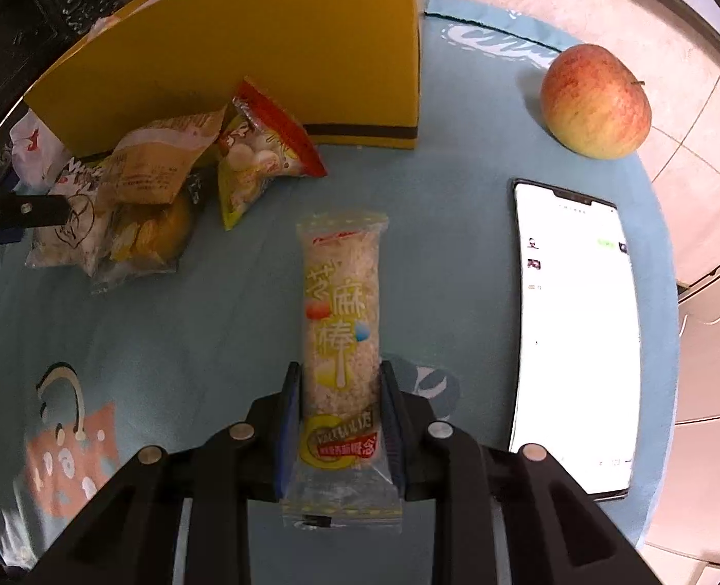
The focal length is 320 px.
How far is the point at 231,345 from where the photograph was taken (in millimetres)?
138

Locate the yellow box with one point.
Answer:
(264,69)

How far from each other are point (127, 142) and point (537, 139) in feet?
0.81

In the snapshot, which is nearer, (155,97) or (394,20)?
(394,20)

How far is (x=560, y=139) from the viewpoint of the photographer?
0.16 meters

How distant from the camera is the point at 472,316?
13.4 centimetres

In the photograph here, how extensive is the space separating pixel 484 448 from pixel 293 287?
107 millimetres

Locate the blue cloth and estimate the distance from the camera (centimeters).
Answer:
(202, 347), 13.9 centimeters

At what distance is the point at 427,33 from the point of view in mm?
234

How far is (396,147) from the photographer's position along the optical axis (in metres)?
0.17

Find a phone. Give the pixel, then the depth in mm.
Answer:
(572,336), 119 mm

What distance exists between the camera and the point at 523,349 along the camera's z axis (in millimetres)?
121

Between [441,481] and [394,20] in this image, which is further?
[394,20]

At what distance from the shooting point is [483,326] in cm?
13.2

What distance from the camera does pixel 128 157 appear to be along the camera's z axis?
120 mm

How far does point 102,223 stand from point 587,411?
27.4cm

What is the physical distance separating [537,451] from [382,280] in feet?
0.32

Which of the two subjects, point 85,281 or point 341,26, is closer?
point 341,26

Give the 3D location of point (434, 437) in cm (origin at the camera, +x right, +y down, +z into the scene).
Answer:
(1.9, 3.6, 7.2)

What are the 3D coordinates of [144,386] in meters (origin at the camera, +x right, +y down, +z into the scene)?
(-0.113, 0.050, 0.134)

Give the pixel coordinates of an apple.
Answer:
(595,102)
